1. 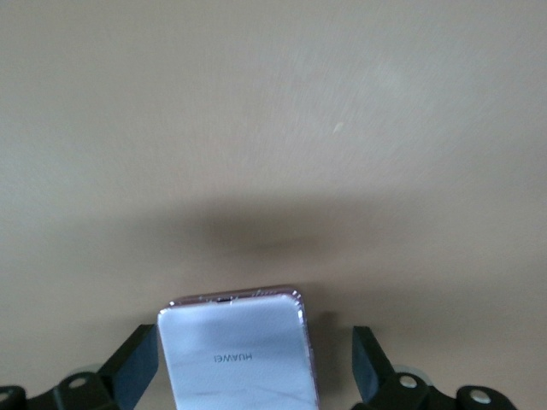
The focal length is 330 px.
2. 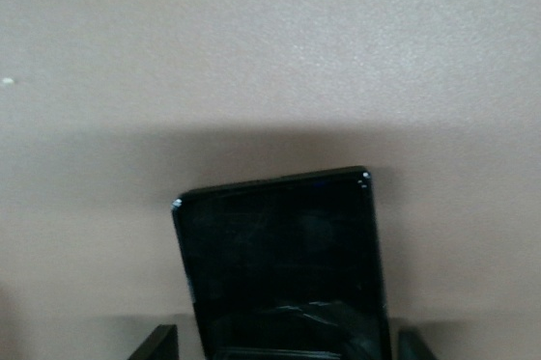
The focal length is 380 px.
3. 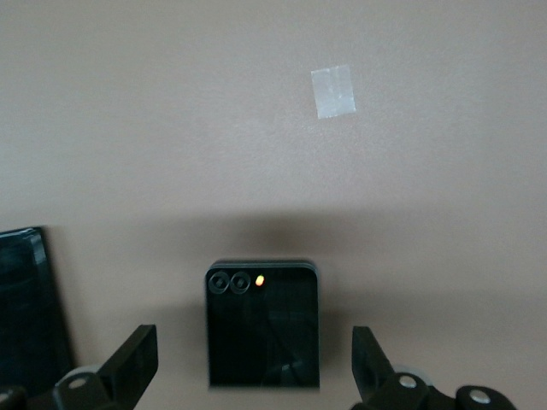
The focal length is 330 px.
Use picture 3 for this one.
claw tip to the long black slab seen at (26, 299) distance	16.3 cm.
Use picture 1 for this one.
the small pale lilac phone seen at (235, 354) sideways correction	Left 1.0 cm.
